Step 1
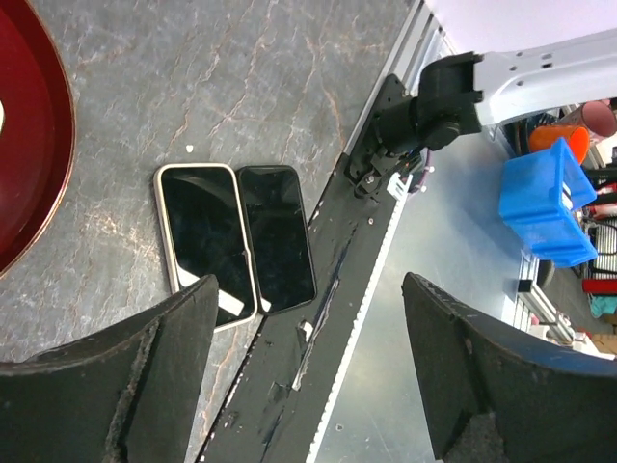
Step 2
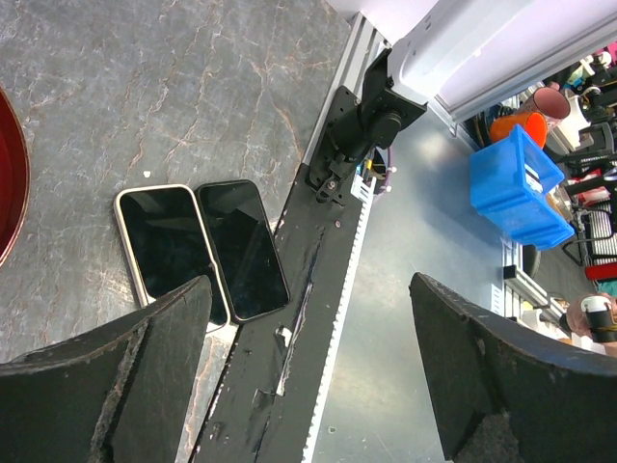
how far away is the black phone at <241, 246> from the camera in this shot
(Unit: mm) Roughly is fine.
approximately 400 mm
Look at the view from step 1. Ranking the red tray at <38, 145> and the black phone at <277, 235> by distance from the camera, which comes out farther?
the black phone
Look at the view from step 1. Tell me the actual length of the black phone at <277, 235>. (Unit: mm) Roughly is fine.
approximately 147 mm
